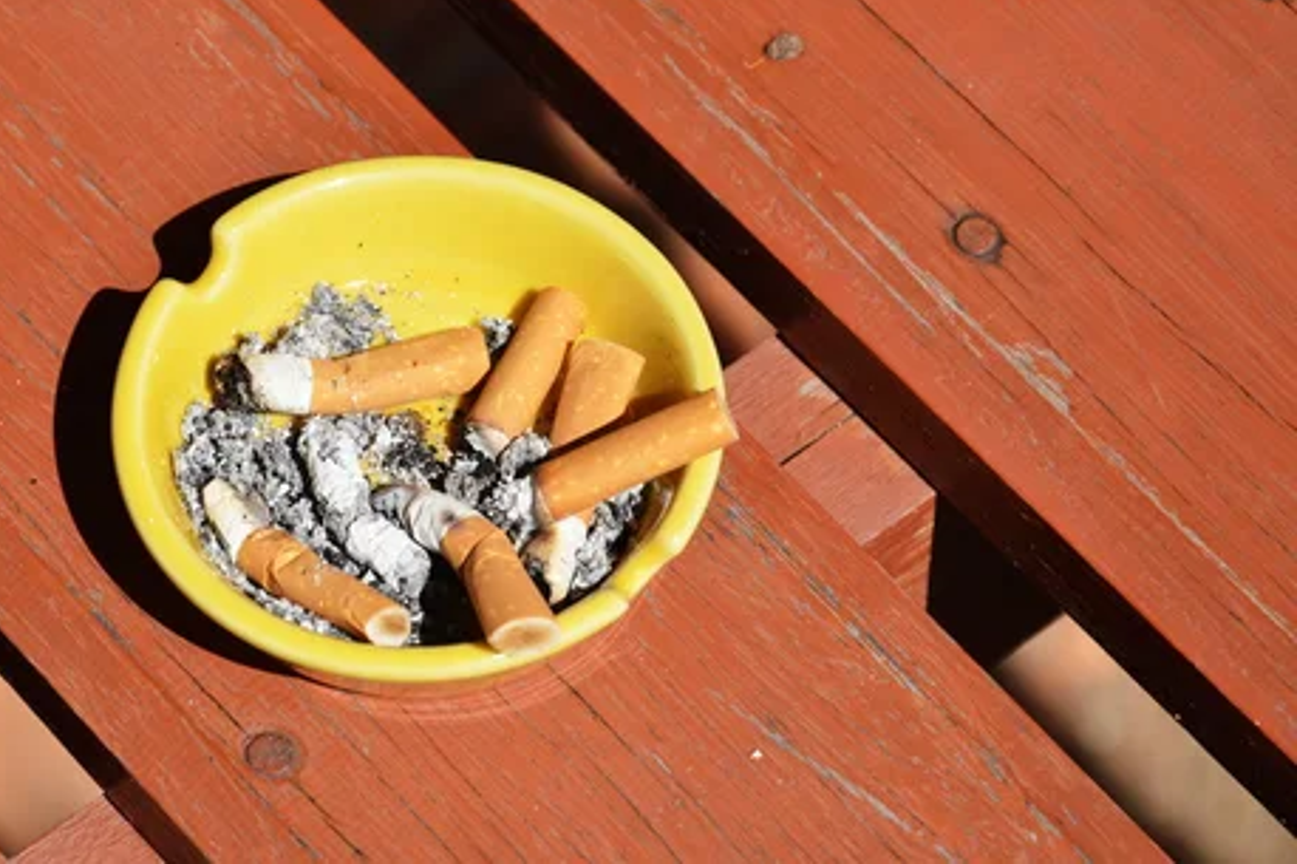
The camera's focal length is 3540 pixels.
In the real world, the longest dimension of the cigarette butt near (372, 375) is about 34 millimetres.
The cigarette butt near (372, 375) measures 8 millimetres across.
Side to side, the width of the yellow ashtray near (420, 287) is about 84 millimetres.
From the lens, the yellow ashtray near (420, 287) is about 525 millimetres away.
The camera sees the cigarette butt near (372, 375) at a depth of 503 millimetres.
